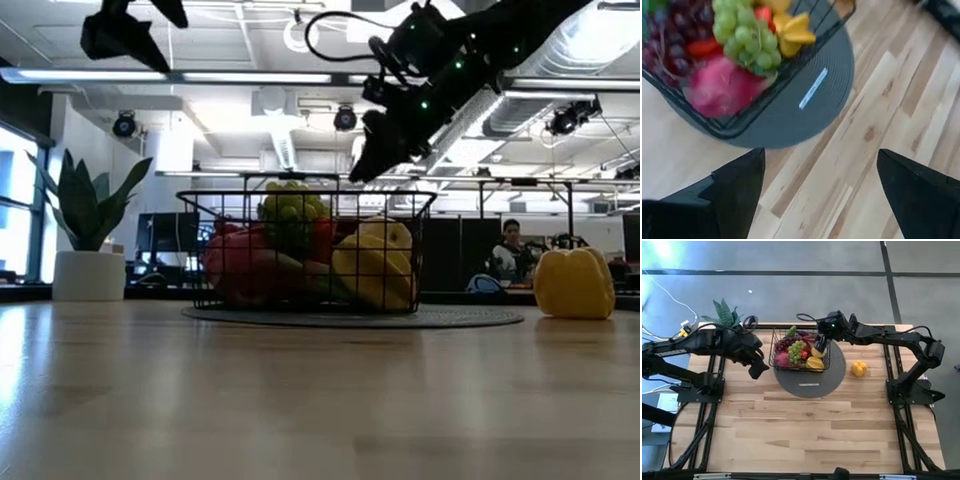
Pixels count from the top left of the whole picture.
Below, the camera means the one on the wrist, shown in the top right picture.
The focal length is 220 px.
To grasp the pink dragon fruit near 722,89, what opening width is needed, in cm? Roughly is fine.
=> 8 centimeters.
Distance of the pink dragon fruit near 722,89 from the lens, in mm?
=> 270 millimeters.
